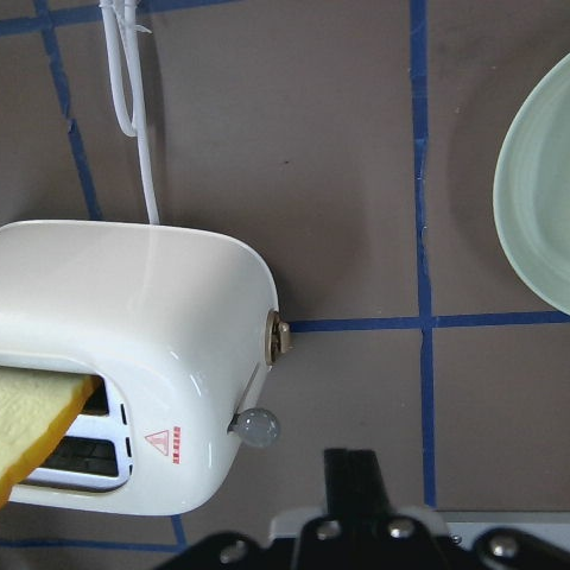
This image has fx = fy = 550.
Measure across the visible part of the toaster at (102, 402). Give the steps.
Actual size ≈ 19.4 cm
Edge pixels: (98, 511), (111, 222)
Apparent size = √((111 - 98)² + (511 - 222)²) = 289 px
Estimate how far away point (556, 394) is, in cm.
43.4
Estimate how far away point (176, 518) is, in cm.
54.3
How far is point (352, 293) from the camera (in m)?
0.42
